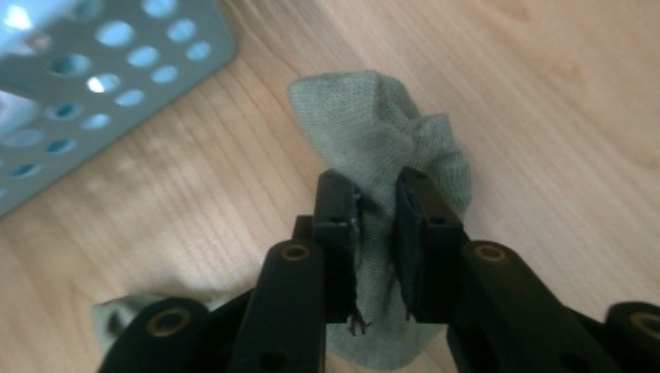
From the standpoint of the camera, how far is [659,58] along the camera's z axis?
0.16 meters

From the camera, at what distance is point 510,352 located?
5.0 centimetres

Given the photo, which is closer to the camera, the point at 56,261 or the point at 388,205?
the point at 388,205

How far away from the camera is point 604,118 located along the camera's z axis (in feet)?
0.50

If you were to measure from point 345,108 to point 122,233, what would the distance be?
11.1 centimetres

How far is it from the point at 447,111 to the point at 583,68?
0.07m

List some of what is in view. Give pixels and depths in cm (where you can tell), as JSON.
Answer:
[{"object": "perforated basket", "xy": [111, 40], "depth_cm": 10.0}, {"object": "green sock", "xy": [383, 124]}]

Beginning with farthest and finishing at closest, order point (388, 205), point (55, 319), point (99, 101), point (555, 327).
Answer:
point (55, 319)
point (99, 101)
point (388, 205)
point (555, 327)

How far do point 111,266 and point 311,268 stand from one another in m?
0.12

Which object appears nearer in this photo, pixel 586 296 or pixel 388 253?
pixel 388 253

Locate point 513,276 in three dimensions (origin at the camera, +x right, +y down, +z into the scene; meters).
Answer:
(0.033, 0.016, 0.064)

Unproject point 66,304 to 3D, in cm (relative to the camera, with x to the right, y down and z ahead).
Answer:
(-10.6, 4.7, 14.5)

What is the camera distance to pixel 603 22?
157 millimetres

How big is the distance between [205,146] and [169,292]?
6.2cm

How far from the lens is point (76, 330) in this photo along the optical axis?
0.14 m

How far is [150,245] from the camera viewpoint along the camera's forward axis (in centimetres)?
14.8

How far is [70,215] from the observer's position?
0.15m

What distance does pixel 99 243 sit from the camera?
148 millimetres
